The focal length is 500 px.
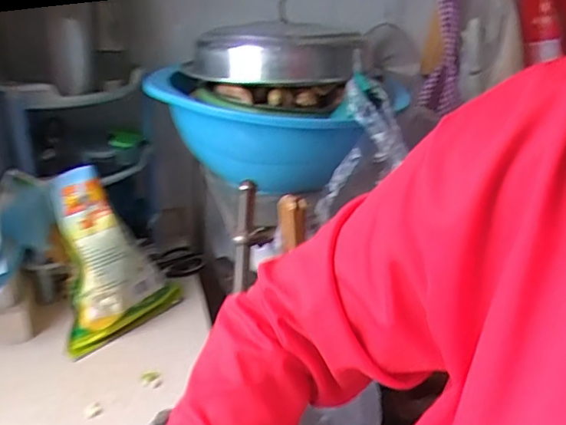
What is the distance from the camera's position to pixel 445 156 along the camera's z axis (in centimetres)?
24.6

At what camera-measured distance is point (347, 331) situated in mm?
304

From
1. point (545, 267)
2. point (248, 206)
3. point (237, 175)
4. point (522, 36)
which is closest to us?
point (545, 267)

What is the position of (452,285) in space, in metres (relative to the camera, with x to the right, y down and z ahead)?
(0.079, 0.034, 0.232)

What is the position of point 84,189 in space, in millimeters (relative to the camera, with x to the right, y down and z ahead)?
(-272, -31, 688)

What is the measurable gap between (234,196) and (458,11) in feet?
2.052

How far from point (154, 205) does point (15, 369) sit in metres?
0.413

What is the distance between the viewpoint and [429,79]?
965 mm

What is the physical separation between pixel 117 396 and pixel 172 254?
1.025 feet

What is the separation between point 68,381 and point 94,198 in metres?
0.241

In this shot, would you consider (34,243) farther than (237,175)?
Yes

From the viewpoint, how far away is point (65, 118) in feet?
2.551

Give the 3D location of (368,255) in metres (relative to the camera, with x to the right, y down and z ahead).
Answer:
(0.048, 0.024, 0.283)

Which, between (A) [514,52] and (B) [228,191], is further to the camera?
(A) [514,52]

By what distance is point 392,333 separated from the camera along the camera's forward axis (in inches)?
10.94

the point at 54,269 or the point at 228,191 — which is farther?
the point at 54,269

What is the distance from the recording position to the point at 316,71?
26.49 inches

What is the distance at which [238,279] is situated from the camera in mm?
635

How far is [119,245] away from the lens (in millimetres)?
697

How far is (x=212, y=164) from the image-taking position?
666mm

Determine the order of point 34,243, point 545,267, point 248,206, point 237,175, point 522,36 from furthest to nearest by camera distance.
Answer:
point 522,36 → point 34,243 → point 237,175 → point 248,206 → point 545,267

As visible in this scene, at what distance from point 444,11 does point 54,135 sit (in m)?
0.731

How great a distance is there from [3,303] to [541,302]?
707 millimetres
